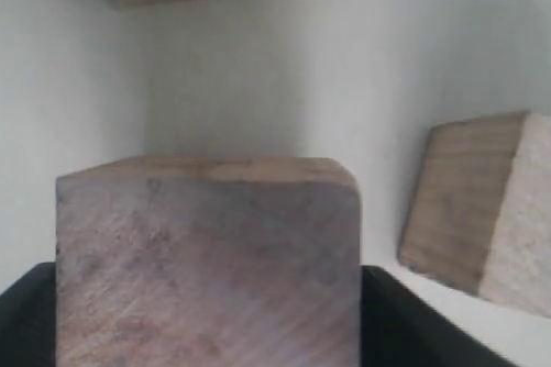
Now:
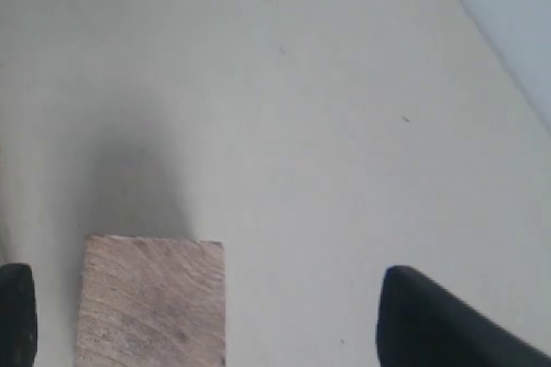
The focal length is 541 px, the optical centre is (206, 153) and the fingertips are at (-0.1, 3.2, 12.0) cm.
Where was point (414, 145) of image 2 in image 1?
out of view
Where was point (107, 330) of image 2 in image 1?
[532, 239]
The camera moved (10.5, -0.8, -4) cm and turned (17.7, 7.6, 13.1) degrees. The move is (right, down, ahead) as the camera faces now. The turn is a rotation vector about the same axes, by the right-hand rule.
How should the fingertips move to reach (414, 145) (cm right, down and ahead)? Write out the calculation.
In image 1: out of view, so can't triangulate
Depth by eye ≈ 28.1 cm
Right of the camera = (x − centre x) × depth / focal length = (414 − 206) × 28.1 / 541 = 10.8 cm
Down from the camera = (y − centre y) × depth / focal length = (145 − 153) × 28.1 / 541 = -0.4 cm
From the fingertips = (right, down, depth) − fingertips = (10.8, -0.4, 28.1) − (-0.1, 3.2, 12.0) = (10.9, -3.6, 16.1) cm
Between the fingers? no
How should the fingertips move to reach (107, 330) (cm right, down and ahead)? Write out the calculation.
In image 1: (532, 239)
Lens distortion: small
With the camera's turn undone = (532, 239) rotated by (-17.7, -7.6, -13.1) degrees = (491, 338)
Shift in x = 491 − 107 = 384 px
Pixels from centre = 491 − 206 = 285 px
Depth = (focal length × move right − pixels from centre × move ahead) / shift = (541 × 10.5 − 285 × (-4)) / 384 = (5680.5 − (-1140)) / 384 = 6820.5 / 384 = 17.8 cm
Right of the camera = (x − centre x) × depth / focal length = (107 − 206) × 17.8 / 541 = -3.3 cm
Down from the camera = (y − centre y) × depth / focal length = (330 − 153) × 17.8 / 541 = 5.8 cm
From the fingertips = (right, down, depth) − fingertips = (-3.3, 5.8, 17.8) − (-0.1, 3.2, 12.0) = (-3.2, 2.6, 5.8) cm
Between the fingers? no
